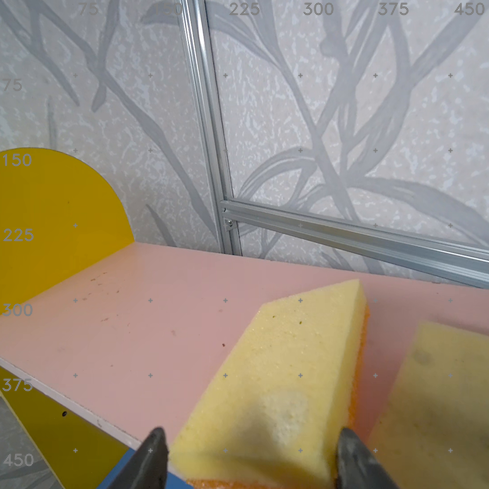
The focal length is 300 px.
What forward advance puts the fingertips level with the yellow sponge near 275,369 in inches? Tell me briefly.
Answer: Approx. 1.4 inches.
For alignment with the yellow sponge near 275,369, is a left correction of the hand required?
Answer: No.
